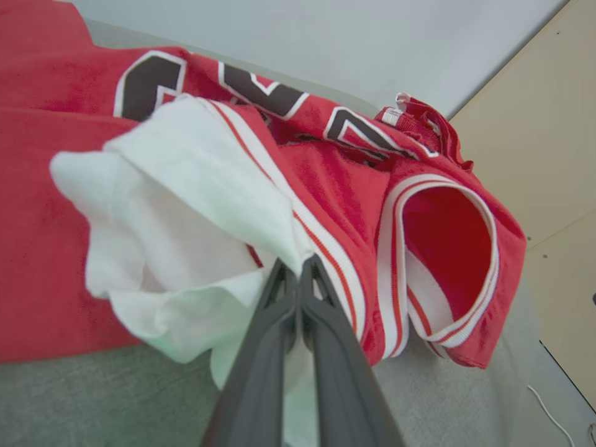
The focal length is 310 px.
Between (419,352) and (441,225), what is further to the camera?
(419,352)

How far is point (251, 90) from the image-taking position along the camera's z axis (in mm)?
145

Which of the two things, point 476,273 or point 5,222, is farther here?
point 476,273

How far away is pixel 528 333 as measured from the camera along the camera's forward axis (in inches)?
12.83

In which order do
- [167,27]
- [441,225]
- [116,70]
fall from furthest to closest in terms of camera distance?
[167,27] > [441,225] > [116,70]

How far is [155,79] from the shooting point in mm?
135

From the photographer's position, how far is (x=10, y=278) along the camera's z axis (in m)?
0.093

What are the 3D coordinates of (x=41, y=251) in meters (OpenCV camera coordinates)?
(-0.090, 0.010, 0.102)

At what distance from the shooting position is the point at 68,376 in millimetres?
90

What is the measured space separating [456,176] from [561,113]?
1264mm

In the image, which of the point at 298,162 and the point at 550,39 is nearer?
the point at 298,162

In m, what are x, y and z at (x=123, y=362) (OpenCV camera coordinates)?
(-0.058, 0.046, 0.100)

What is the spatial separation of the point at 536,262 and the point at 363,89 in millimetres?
982

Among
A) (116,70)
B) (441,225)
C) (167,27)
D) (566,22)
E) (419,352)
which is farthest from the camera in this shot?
(566,22)

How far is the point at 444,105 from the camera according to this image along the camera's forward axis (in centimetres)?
116.5

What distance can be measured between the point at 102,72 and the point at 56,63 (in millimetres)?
18

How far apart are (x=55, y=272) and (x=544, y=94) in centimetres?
143.3

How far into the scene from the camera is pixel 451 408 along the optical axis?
186 millimetres

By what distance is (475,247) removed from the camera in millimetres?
145

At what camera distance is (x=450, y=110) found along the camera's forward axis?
122.4cm

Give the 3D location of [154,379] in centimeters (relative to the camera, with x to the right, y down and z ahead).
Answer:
(-4.9, 5.3, 10.2)

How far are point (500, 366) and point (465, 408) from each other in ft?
0.259

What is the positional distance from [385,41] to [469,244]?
752 mm
